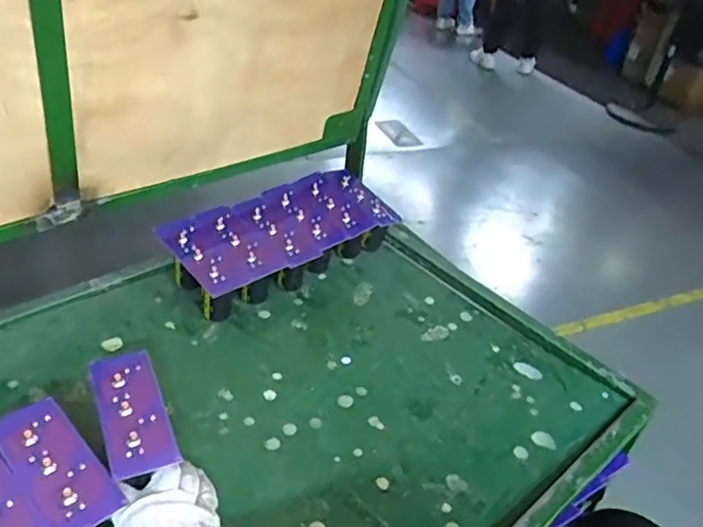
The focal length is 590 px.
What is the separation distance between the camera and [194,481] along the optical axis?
0.505 meters

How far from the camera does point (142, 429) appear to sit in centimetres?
51.0

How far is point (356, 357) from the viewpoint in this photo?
686 mm

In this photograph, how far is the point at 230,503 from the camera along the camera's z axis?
0.519 meters

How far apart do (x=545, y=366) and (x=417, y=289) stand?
196mm

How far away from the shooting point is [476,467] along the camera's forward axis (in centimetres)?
58.3

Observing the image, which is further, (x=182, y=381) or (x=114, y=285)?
(x=114, y=285)

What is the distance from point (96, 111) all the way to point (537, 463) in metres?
0.563

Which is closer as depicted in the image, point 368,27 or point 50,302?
point 50,302

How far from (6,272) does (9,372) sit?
44.87 inches

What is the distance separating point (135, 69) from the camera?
1.921 ft

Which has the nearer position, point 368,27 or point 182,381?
point 182,381

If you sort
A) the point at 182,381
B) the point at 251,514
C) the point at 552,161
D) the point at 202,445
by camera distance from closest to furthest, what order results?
the point at 251,514
the point at 202,445
the point at 182,381
the point at 552,161

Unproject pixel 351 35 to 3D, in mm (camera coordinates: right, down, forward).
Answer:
(1, -295, 761)

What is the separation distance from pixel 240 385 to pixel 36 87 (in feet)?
1.146

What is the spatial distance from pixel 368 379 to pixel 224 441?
17.1cm

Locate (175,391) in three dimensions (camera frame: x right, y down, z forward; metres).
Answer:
(-0.183, 0.134, 0.614)

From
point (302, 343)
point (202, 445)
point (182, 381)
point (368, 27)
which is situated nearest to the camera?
point (202, 445)

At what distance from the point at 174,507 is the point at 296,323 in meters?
0.289

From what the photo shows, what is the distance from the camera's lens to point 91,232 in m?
1.741

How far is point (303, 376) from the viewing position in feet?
2.136

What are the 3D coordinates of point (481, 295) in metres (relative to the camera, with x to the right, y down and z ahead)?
(0.174, 0.043, 0.789)

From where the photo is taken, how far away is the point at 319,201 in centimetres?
85.3
